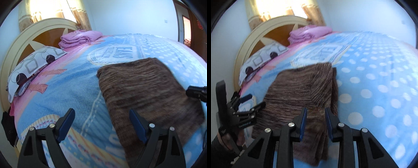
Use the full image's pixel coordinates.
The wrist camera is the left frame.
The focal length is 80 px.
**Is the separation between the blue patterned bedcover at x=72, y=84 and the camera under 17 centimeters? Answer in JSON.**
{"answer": false}

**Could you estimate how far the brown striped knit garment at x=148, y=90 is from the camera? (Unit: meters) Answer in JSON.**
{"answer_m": 0.135}

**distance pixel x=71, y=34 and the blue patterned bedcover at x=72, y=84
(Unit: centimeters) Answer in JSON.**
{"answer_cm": 98.1}

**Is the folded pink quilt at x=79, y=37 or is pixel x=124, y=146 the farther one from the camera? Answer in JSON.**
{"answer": "folded pink quilt at x=79, y=37"}

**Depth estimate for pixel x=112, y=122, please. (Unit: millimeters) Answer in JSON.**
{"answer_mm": 114}

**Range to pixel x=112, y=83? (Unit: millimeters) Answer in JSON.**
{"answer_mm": 158}

